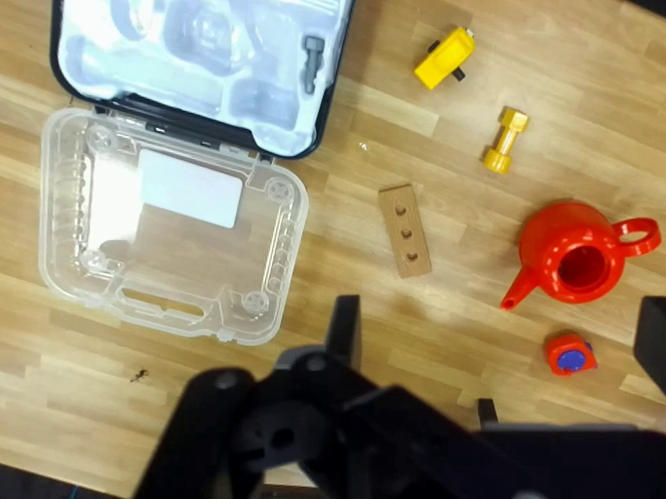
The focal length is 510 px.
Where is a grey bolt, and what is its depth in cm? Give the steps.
Position in the image: (312, 64)
Edges: (309, 94), (314, 35)
Size in the image = √((314 − 309)² + (94 − 35)²) = 59 px
Physical size ≈ 5.6 cm
Distance = focal length × physical size / size in the image = 510 × 5.6 / 59 = 48.4 cm
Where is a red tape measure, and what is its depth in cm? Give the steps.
Position in the image: (567, 355)
Edges: (548, 360), (591, 348)
Size in the image = √((591 − 548)² + (360 − 348)²) = 45 px
Physical size ≈ 5.5 cm
Distance = focal length × physical size / size in the image = 510 × 5.5 / 45 = 62.3 cm
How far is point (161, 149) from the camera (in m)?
0.591
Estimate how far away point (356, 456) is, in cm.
9.6
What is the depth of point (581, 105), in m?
0.560
